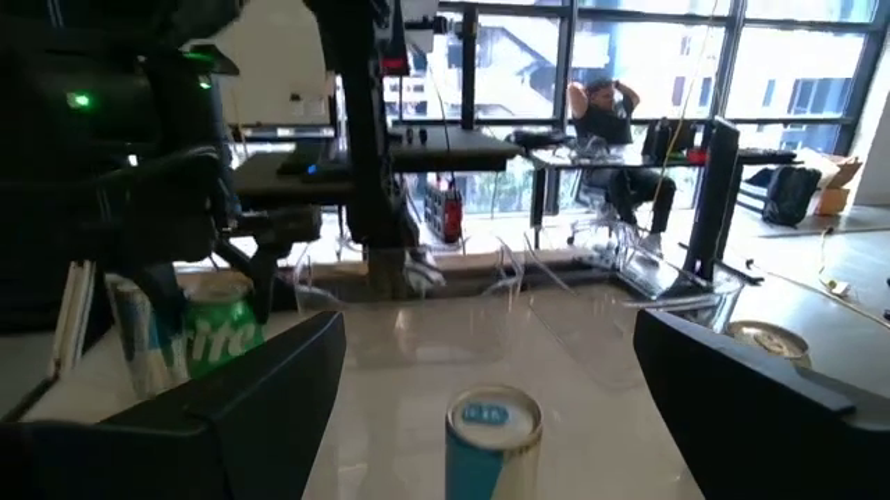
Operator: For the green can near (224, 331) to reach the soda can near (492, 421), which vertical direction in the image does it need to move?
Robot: Down
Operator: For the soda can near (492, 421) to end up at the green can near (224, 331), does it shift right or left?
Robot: Left
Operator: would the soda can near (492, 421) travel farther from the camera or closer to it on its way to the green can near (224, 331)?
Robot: Farther
